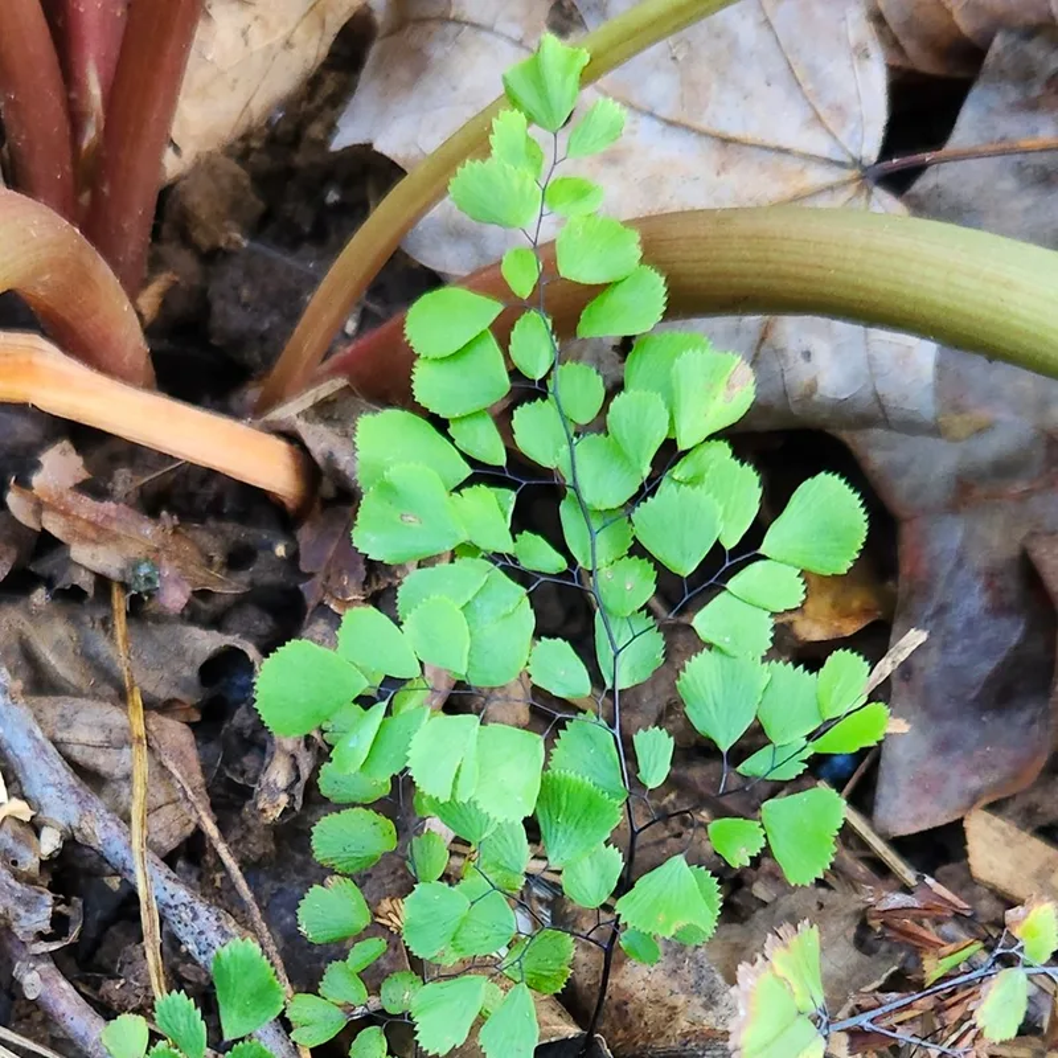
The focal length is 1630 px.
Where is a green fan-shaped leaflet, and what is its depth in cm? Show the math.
Position in the image: (304, 688)
Edges: (257, 706), (355, 667)
Size in the image = √((355 − 257)² + (706 − 667)²) = 105 px
True size ≈ 1.4 cm
Distance from the camera = focal length × true size / size in the image = 1630 × 1.4 / 105 = 21.7 cm
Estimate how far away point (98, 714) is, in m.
0.255
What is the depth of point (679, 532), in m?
0.219
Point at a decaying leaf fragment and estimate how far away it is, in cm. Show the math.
Position in the image: (113, 533)
Edges: (12, 483), (237, 591)
Size in the image = √((237 − 12)² + (591 − 483)²) = 250 px
True size ≈ 4.0 cm
Distance from the camera = focal length × true size / size in the image = 1630 × 4.0 / 250 = 26.1 cm
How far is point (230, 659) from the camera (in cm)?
26.5
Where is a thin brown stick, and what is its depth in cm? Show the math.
Position in the image: (138, 791)
Edges: (114, 581), (158, 997)
Size in the image = √((158 − 114)² + (997 − 581)²) = 418 px
True size ≈ 6.4 cm
Distance from the camera = focal length × true size / size in the image = 1630 × 6.4 / 418 = 25.0 cm
